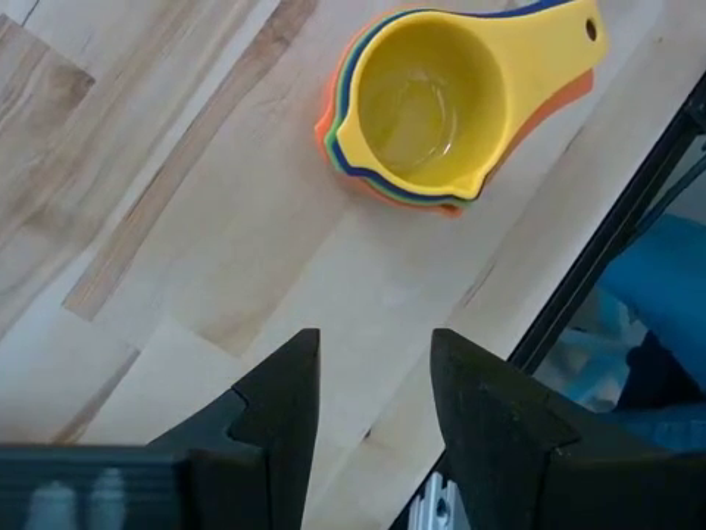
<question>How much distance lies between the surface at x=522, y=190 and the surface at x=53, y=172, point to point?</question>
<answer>24.9 cm</answer>
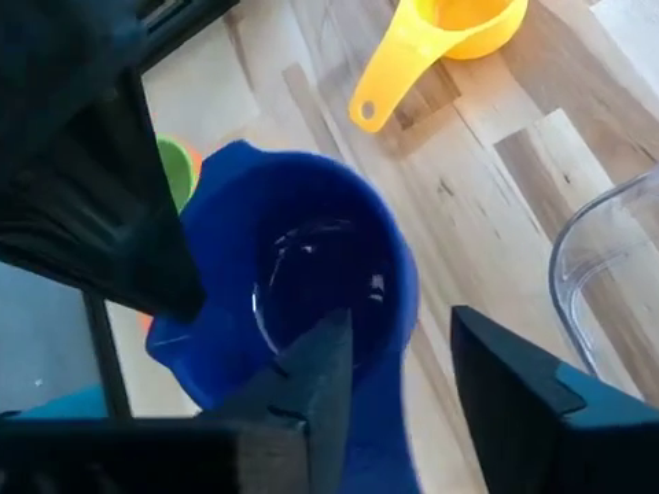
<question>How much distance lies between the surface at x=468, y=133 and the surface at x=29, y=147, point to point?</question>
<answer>24.6 cm</answer>
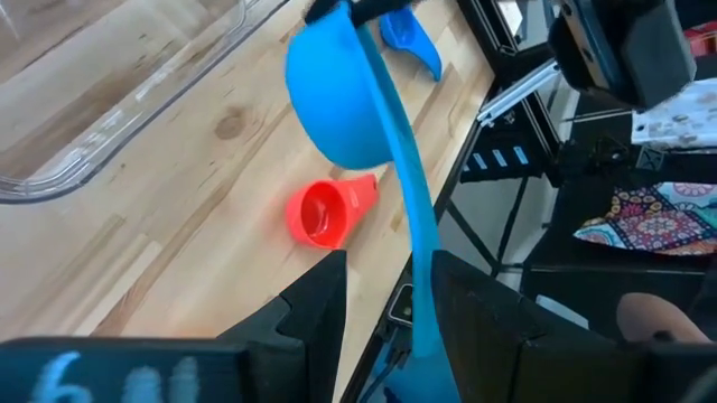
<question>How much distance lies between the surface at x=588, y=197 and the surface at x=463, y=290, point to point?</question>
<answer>280.3 cm</answer>
